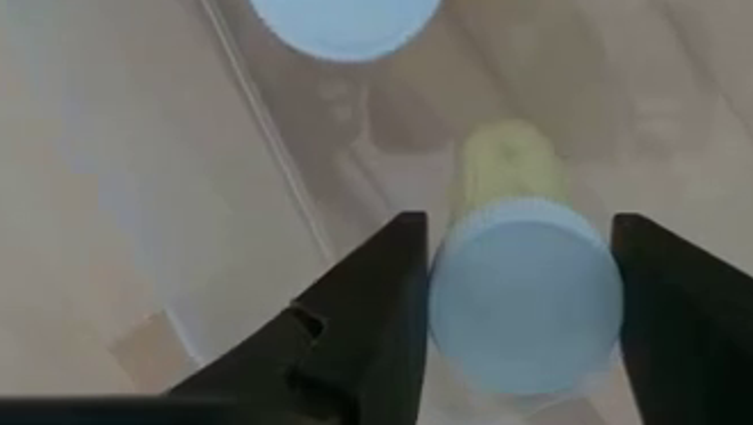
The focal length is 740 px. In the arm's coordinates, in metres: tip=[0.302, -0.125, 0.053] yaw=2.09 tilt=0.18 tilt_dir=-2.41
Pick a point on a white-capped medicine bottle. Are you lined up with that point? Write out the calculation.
White-capped medicine bottle: at (519, 298)
Spot straight below the gripper: (529, 240)
Error right in the picture ≈ -0.002 m
Error up in the picture ≈ -0.003 m
Picture right, in the arm's axes = (cos(yaw), sin(yaw)) = (cos(2.09), sin(2.09)) = (-0.496, 0.868)
Picture up, in the arm's axes = (-sin(yaw), cos(yaw)) = (-0.868, -0.496)
Move = error right × picture right + error up × picture up = -0.002 × (-0.496, 0.868) + (-0.003) × (-0.868, -0.496) = (0.004, 0.000) m
New position = tip + move = (0.302, -0.125) + (0.004, 0.000) = (0.306, -0.125) m
Distance to move = √(0.004² + 0.000²) = 0.004 m
Lined up (within 0.02 m)? 0.004 < 0.02, so yes
